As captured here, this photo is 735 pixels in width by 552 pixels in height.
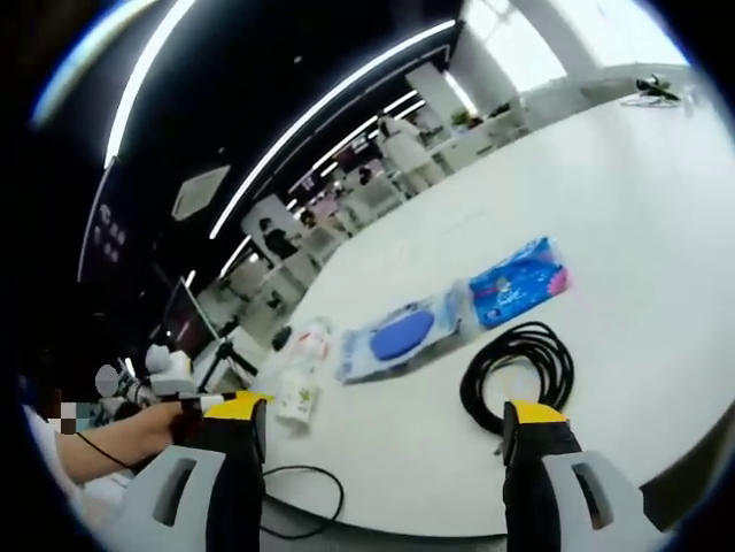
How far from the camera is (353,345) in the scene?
15.60 inches

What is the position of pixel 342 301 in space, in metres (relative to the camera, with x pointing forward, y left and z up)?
(0.643, 0.099, -0.037)

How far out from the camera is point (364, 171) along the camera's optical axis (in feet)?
9.42

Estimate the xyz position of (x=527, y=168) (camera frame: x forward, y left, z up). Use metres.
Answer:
(0.529, -0.413, 0.335)

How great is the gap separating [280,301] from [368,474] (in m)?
4.41

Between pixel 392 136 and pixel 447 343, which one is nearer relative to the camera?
pixel 447 343

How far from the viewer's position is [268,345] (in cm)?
334.6

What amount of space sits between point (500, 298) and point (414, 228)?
1.666 feet

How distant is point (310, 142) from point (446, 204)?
5048 mm

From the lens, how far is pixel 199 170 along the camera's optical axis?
2.18 metres

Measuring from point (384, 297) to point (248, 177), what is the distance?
4.28 meters

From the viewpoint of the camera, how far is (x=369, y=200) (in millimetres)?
2812

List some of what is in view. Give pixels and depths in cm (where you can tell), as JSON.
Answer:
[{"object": "blue packet", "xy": [517, 281], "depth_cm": 27.0}, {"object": "coiled cable", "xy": [517, 361]}, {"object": "cup", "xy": [299, 400], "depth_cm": 32.6}]

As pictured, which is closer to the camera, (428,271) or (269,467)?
(269,467)

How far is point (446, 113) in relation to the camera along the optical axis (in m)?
4.32

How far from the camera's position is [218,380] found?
149.6 centimetres

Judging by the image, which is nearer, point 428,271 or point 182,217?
point 428,271

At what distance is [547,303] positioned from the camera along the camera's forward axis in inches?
8.94
